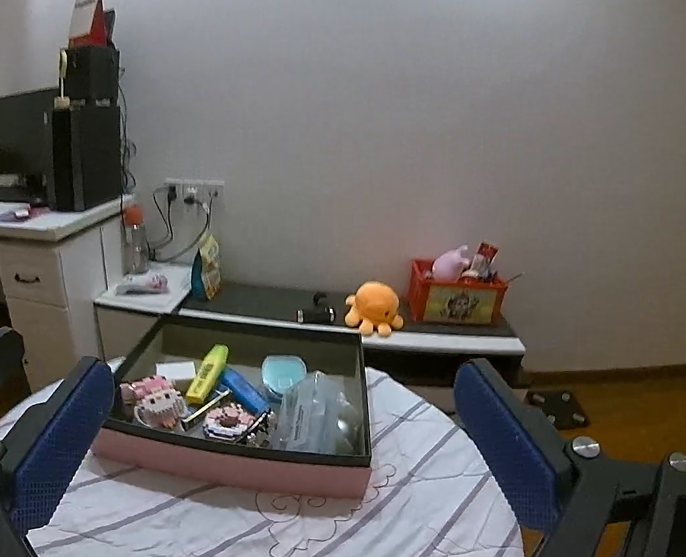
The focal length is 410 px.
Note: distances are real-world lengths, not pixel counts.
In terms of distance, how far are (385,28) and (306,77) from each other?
342mm

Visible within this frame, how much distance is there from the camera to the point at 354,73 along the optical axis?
1304mm

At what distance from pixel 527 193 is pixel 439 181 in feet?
1.217

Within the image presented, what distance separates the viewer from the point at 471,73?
1.300m

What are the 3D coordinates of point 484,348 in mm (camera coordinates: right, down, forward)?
(457, 228, 1246)

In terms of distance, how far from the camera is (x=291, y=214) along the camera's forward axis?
4.853 feet

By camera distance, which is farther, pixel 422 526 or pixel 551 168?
pixel 551 168

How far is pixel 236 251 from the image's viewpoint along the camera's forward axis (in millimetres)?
1527

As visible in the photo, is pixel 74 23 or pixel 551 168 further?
pixel 551 168

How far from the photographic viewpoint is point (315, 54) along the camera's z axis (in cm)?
127.7

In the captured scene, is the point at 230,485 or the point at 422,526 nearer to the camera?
the point at 422,526

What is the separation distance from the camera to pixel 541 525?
73mm

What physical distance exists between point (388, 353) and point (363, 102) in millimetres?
852

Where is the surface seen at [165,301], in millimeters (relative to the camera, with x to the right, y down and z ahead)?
(-577, 84, 1252)

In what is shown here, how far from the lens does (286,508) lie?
328 mm

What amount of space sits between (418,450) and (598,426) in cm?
152.7

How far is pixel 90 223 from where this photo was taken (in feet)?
3.712

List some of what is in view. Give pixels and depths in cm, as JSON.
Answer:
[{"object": "filled tray", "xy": [224, 468], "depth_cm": 33.4}, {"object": "round desk", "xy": [263, 554], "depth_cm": 27.6}]
